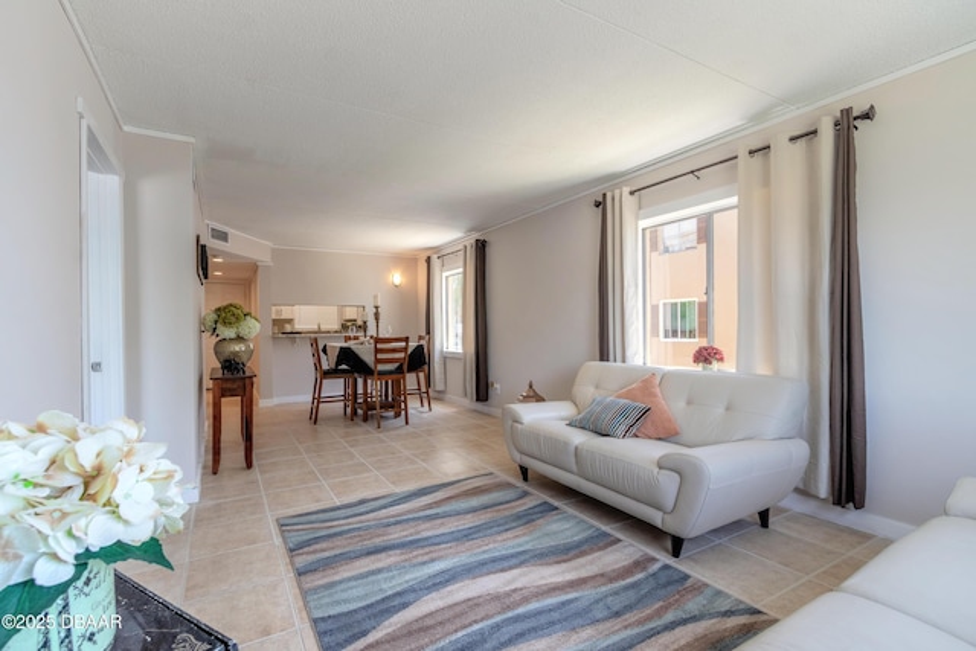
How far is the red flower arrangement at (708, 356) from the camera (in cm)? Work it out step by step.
Edges: (692, 355), (724, 355)
Physical size: about 21.9 cm
Size in the image = 724 - 692 = 32 px
Focal length: about 450 px
Distance from the camera = focal length * physical size / size in the image = 450 * 21.9 / 32 = 308.0 cm
